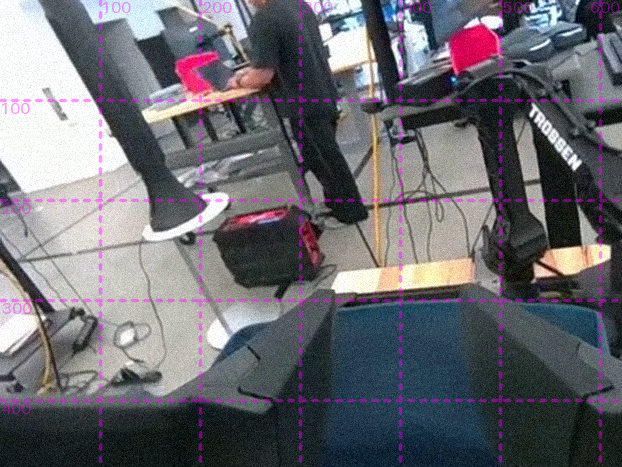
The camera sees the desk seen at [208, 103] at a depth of 2.75 metres.
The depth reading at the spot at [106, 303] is 3.16 metres.
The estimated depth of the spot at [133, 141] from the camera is 1.91 metres.
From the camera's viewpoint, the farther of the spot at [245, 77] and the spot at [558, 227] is the spot at [245, 77].
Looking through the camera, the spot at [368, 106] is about 1.20 metres away.
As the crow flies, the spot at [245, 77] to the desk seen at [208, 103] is 0.33 metres.
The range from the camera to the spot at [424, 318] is 0.47 metres.
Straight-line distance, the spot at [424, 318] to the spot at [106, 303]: 3.09 metres.
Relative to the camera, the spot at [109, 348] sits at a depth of 2.64 metres.
